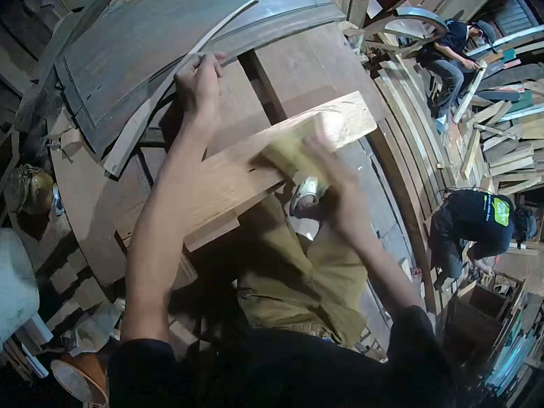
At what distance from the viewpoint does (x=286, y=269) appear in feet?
1.56

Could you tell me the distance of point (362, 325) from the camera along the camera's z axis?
1.472ft

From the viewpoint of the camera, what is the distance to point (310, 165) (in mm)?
282

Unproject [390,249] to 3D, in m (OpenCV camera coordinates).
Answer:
(0.770, 0.298, 1.220)

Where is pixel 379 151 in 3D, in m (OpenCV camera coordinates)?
(0.611, -0.299, 1.078)

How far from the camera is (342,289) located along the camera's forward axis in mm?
468

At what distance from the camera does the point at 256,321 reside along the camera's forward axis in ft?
1.38

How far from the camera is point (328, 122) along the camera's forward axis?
1.028ft

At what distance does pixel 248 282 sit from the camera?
17.94 inches

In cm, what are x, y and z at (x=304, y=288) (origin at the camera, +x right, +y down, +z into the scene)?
(7.4, 19.1, 45.2)

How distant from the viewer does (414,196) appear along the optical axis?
3.565ft

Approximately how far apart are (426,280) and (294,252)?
148.4 centimetres

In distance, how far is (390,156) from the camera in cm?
105.3
